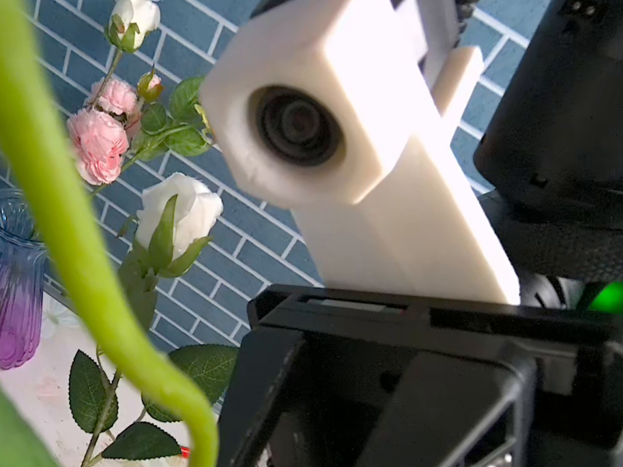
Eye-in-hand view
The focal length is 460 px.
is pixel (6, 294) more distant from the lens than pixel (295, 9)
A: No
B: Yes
B
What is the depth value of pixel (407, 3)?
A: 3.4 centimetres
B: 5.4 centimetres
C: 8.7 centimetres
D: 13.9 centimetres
C
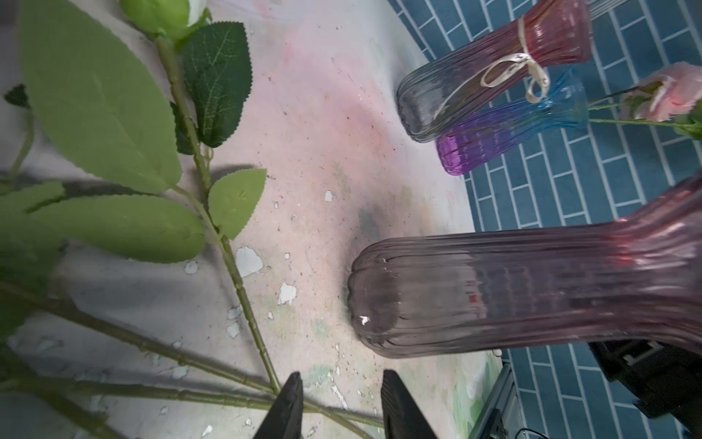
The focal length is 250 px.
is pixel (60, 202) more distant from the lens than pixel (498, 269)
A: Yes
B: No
B
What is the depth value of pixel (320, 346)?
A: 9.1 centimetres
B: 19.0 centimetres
B
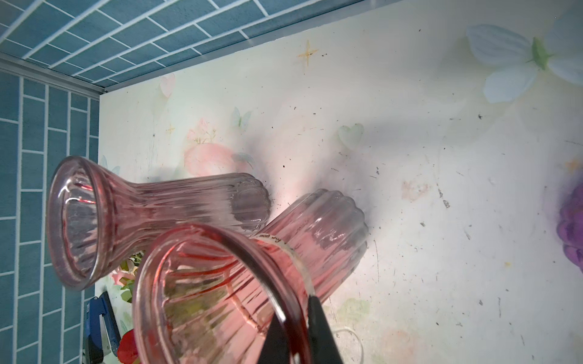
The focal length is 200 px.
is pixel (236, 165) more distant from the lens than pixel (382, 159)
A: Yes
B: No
A
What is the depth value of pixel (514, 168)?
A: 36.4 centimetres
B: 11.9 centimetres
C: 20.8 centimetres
C
